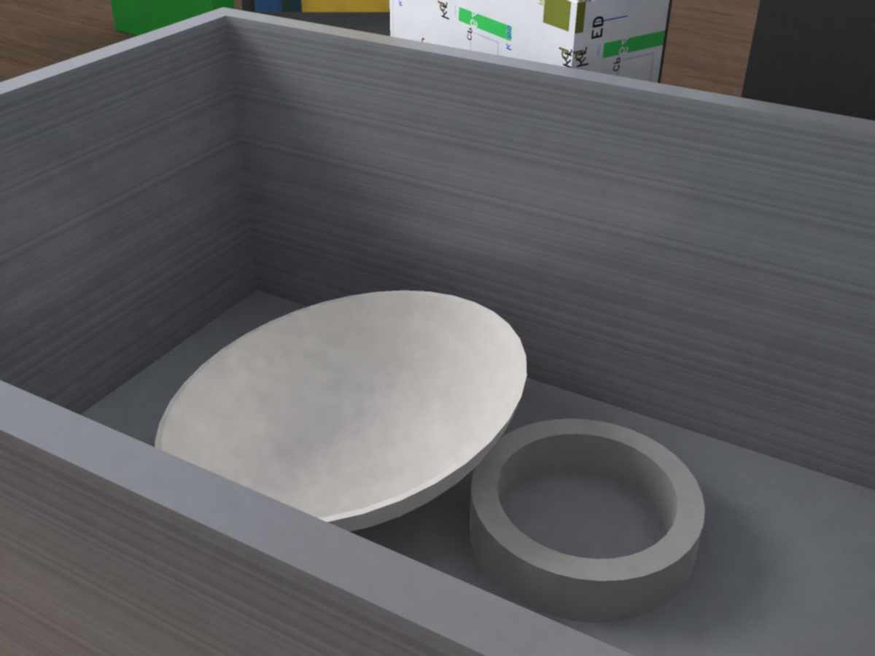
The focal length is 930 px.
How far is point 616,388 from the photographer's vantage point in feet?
1.563

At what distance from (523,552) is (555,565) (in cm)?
1.4

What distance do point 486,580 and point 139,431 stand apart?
19.3cm

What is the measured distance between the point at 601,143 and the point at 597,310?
8.6 cm

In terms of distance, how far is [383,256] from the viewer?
0.511 m

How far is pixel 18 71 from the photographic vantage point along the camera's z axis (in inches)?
122.06

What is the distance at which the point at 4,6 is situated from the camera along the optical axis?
3.775m

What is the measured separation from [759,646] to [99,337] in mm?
337

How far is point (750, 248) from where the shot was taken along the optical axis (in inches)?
15.91

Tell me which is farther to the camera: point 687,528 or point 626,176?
point 626,176

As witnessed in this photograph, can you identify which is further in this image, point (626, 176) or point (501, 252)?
point (501, 252)

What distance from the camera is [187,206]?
0.499 meters

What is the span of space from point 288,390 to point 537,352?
131 mm

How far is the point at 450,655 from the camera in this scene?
0.160 metres

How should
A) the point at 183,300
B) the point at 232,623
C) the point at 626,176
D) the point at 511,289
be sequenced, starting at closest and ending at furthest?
the point at 232,623 < the point at 626,176 < the point at 511,289 < the point at 183,300

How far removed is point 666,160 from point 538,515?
167mm

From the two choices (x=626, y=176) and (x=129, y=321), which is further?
(x=129, y=321)

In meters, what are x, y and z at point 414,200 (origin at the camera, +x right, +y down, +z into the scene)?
(-0.012, -0.067, 0.482)

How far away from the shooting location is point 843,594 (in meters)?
0.379

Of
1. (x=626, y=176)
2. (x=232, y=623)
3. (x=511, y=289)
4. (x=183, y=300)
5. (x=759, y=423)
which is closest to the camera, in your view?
(x=232, y=623)

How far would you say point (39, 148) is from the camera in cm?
40.4

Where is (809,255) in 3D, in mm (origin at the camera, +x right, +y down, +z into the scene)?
(158, -31, 393)

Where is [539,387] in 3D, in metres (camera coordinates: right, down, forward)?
(0.054, 0.032, 0.495)
